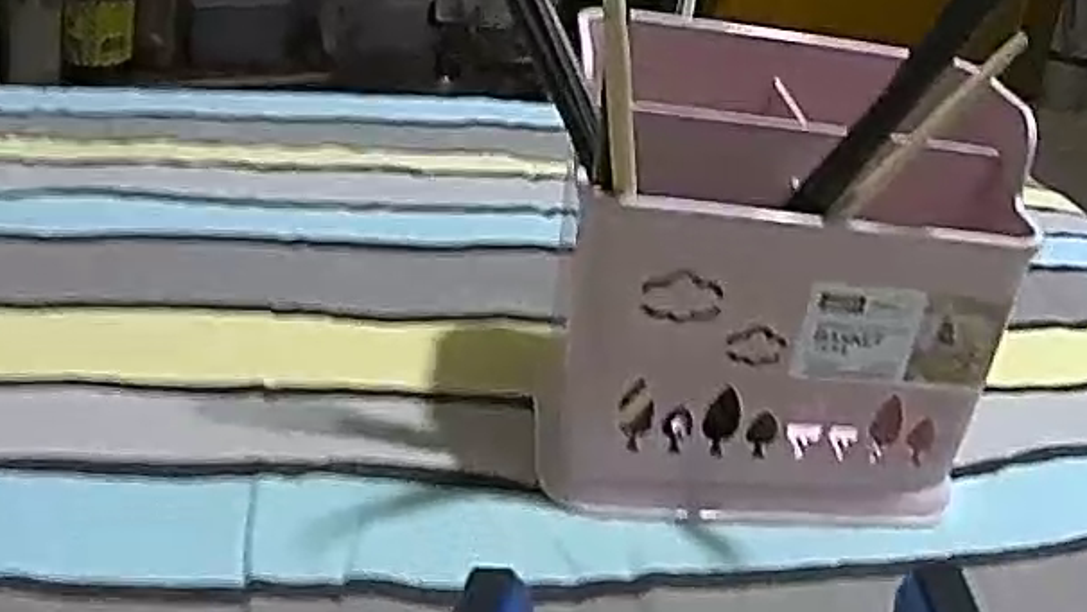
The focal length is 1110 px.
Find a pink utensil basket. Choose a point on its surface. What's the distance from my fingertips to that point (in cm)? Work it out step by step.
Where the fingertips would meet: pixel (705, 598), depth ≈ 13.1 cm
Pink utensil basket: pixel (757, 361), depth ≈ 33.6 cm
Ahead = object depth - fingertip depth = 33.6 - 13.1 = 20.5 cm
Right of the fingertips ≈ 1.5 cm
Down from the fingertips ≈ -1.9 cm
Straight-line distance = √(ahead² + right² + down²) = √(20.5² + 1.5² + (-1.9)²) = 20.6 cm
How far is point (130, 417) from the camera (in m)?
0.335
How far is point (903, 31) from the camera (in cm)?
204.7
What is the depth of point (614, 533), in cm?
33.9
